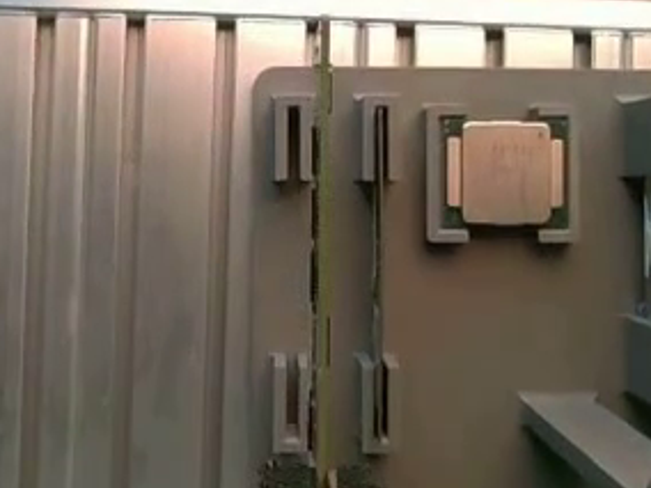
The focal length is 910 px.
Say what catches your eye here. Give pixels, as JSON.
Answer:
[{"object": "ram", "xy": [324, 244]}]

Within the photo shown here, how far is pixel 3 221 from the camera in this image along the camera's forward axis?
1.280 feet

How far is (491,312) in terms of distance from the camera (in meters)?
0.401

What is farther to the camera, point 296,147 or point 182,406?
point 182,406

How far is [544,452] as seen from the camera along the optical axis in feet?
1.337

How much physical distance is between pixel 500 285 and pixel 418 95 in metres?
0.090

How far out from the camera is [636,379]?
39.7 cm

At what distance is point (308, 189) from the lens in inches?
15.45

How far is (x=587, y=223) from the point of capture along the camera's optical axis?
1.317 feet

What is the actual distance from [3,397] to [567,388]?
24.5cm

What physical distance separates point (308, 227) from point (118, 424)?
11.9 cm

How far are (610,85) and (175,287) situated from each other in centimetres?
21.1

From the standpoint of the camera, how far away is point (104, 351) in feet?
1.302

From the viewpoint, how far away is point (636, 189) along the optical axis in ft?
1.321

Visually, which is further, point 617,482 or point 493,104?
point 493,104

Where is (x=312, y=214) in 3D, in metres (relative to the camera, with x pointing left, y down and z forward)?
(0.005, -0.013, 0.370)

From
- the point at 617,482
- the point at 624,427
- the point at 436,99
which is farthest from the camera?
the point at 436,99

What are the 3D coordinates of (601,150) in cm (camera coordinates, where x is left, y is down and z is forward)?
(-12.1, -4.2, 40.0)
